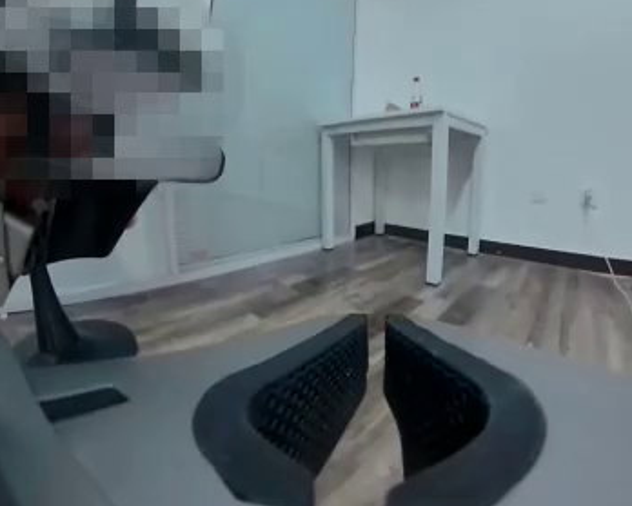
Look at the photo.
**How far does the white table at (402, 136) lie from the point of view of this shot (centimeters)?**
~113.7 centimeters

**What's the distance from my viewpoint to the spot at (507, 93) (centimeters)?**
~105.6 centimeters

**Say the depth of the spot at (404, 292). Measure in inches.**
~43.4 inches

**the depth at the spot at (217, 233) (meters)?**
~1.342 meters

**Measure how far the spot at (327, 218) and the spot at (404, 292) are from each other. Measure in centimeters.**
~74.2 centimeters

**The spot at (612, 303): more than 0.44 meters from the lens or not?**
yes

